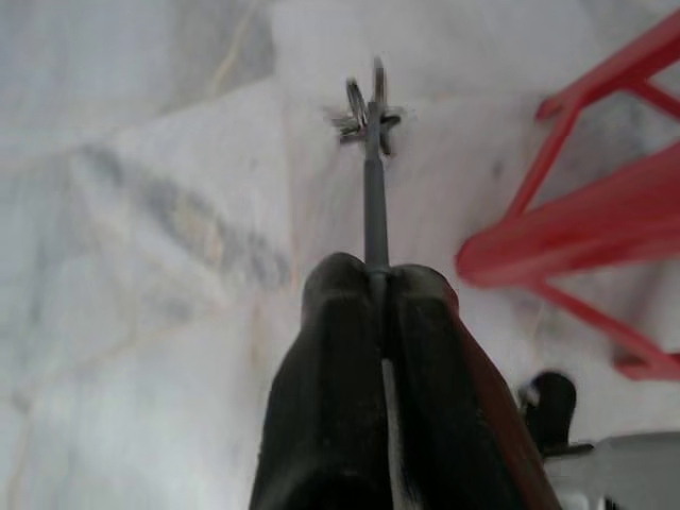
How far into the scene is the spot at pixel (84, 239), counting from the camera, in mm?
660 mm.
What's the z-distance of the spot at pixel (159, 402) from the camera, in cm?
63.3 cm.
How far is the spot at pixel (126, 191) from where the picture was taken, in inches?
26.5 in.
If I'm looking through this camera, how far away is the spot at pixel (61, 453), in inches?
24.4 in.
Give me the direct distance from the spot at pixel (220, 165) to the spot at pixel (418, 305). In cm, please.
66.3 cm.
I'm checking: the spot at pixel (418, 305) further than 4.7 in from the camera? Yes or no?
No.
